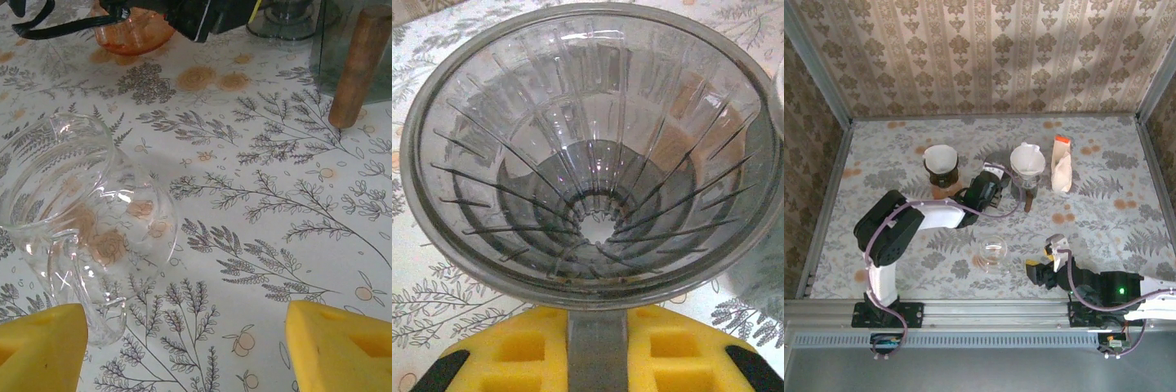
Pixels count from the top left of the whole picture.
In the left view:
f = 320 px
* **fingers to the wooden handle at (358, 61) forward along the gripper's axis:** 14.2 centimeters
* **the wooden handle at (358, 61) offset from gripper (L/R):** right 10.9 centimeters
